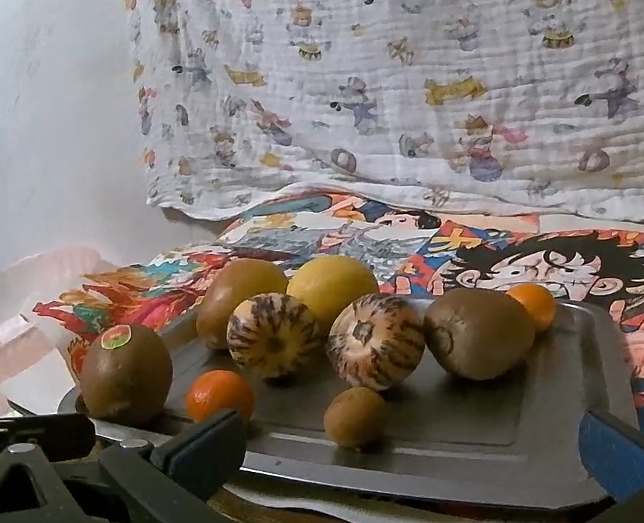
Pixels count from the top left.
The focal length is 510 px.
How far is the smooth yellow lemon seen at [332, 287] from me, looking through this camera? -> 328 millimetres
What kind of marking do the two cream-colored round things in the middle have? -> They have dark, broken stripes running over their pale surface.
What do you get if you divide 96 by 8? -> Dividing 96 by 8 gives 12.
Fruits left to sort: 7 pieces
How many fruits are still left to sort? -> 7 pieces
depth of the small fuzzy brown fruit seen at [355, 416] -> 218 millimetres
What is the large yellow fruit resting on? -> The large yellow fruit is resting on the metal tray.
what is distance of the large brown kiwi seen at [127, 374] to the camera -> 250 millimetres
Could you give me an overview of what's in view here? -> A metal tray holds an assortment of round fruit in brown, orange and yellow, along with two striped ones. Behind it are a colorful cloth with cartoon artwork and a white cloth hanging against a pale wall. Dark gripper parts show at the bottom edge.
